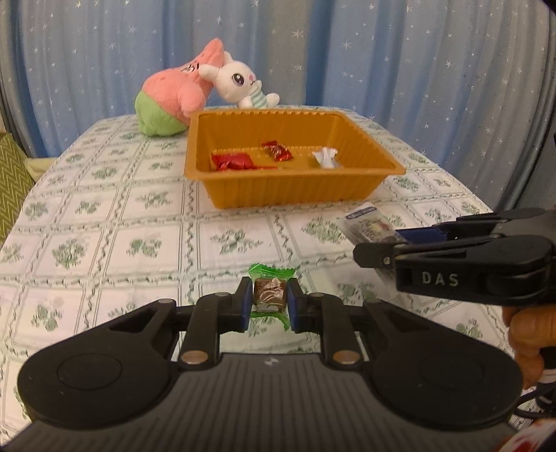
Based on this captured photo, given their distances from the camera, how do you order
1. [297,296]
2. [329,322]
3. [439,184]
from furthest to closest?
[439,184] → [297,296] → [329,322]

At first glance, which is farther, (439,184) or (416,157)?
(416,157)

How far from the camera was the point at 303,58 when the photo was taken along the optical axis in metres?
0.642

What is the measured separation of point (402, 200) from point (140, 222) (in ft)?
1.204

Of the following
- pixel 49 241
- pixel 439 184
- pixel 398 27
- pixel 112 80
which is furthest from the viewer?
pixel 112 80

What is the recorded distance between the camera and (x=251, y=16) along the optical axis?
0.629m

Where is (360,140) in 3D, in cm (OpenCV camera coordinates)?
(14.1, -12.7, 38.2)

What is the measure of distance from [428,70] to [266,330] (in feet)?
3.184

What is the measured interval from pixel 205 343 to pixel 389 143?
59.2 centimetres

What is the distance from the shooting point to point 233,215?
1.003 feet

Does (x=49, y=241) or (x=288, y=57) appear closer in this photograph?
(x=49, y=241)

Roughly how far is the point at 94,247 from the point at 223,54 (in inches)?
18.77

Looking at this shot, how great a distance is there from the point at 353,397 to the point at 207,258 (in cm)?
22.2

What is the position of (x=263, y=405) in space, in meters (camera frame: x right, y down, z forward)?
(-0.002, 0.039, 0.044)

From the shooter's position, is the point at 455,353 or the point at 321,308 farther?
the point at 321,308

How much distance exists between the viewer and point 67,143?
875mm

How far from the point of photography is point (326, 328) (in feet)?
0.247

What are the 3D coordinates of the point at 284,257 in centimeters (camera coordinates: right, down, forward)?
(1.4, 3.7, 26.1)

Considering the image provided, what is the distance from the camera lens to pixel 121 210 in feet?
0.972

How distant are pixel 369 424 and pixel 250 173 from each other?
243 millimetres

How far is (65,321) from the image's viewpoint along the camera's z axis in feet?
0.553

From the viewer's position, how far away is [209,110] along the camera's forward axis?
1.302 feet

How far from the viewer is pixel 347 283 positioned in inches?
9.36
